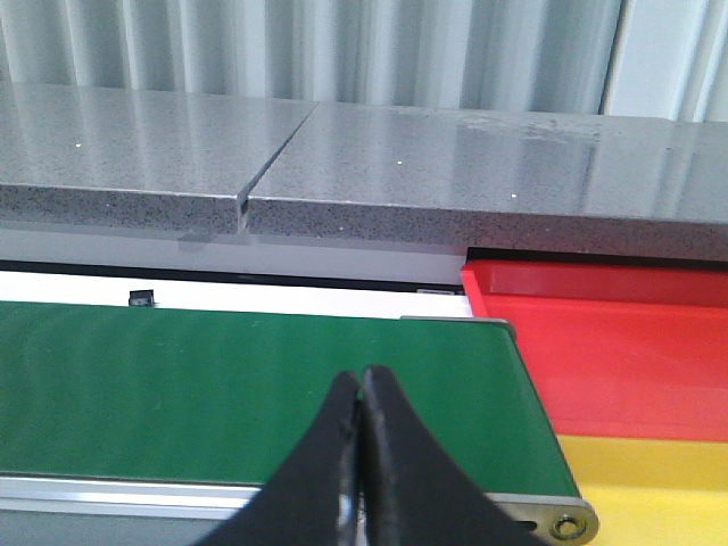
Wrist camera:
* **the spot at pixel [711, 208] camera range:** 21.7 inches.
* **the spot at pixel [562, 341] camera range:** 19.2 inches.
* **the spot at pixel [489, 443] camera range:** 10.8 inches.
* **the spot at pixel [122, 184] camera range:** 21.0 inches.
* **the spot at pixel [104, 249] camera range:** 22.2 inches.
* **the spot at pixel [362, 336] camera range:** 14.0 inches.
